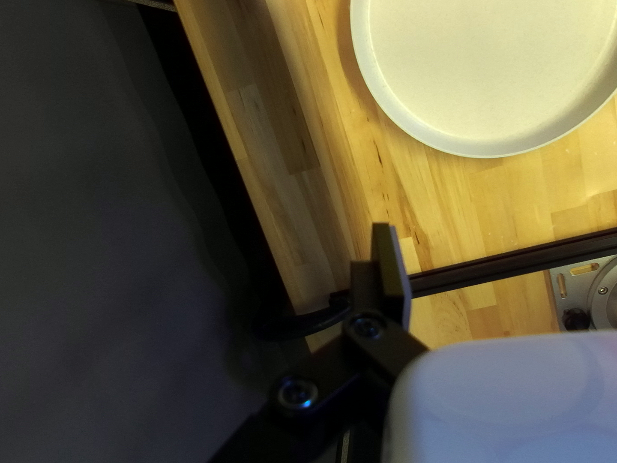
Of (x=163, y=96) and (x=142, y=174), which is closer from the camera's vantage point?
(x=142, y=174)

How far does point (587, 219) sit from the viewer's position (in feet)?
1.455

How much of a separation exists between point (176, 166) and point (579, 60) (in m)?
0.450

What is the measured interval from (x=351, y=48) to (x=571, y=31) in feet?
0.635

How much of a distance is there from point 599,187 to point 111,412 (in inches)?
19.25

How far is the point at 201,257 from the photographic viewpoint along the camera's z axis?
1.895ft

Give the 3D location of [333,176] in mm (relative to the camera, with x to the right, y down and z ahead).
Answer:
(26, -57, 470)

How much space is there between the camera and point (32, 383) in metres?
0.331

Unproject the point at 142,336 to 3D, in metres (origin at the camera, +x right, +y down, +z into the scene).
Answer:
(-0.158, 0.101, 0.445)

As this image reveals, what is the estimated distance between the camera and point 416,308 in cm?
50.5

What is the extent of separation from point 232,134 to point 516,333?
0.378 m

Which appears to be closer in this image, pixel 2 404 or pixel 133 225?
pixel 2 404

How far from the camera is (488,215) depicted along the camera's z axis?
45.8 cm

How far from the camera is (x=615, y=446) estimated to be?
0.058m

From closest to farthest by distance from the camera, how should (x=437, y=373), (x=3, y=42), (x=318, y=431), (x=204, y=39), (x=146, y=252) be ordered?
(x=437, y=373)
(x=318, y=431)
(x=3, y=42)
(x=204, y=39)
(x=146, y=252)

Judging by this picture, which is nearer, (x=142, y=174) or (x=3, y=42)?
(x=3, y=42)

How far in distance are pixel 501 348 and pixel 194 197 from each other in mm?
555

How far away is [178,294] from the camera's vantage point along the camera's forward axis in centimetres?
51.4

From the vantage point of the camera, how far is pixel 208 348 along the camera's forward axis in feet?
1.770

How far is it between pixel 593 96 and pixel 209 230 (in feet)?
1.499

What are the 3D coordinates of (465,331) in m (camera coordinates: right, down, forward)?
(0.179, 0.114, 0.507)

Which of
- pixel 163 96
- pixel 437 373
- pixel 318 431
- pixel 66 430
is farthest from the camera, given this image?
pixel 163 96

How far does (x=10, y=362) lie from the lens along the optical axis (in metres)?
0.321
